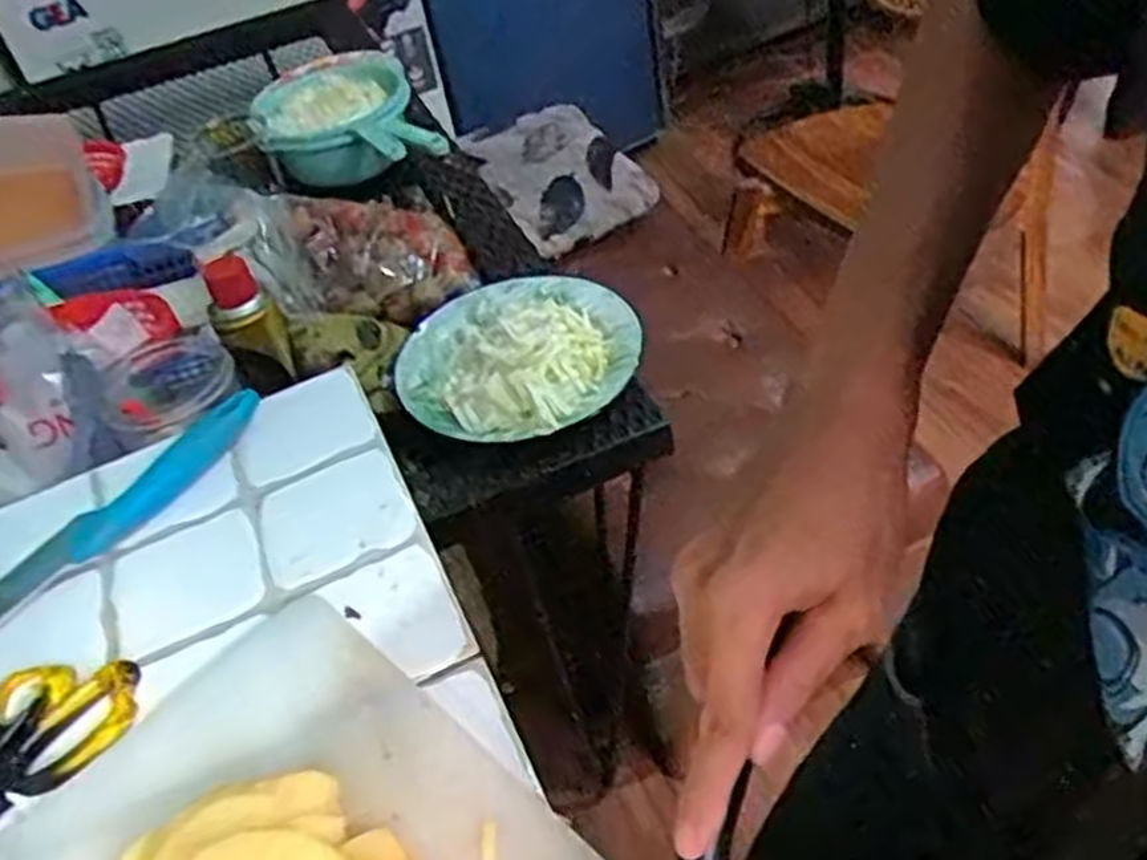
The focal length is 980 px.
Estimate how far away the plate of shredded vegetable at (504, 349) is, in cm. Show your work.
Edge pixels: (394, 386), (644, 332)
Physical size ≈ 22.0 cm
Apparent size = sqrt((644 - 394)^2 + (386 - 332)^2) = 256 px
Distance = focal length * physical size / apparent size = 980 * 22.0 / 256 = 84.2 cm
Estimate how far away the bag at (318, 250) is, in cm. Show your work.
Edge pixels: (178, 230), (478, 279)
Physical size ≈ 28.4 cm
Apparent size = sqrt((478 - 178)^2 + (279 - 230)^2) = 304 px
Distance = focal length * physical size / apparent size = 980 * 28.4 / 304 = 91.6 cm
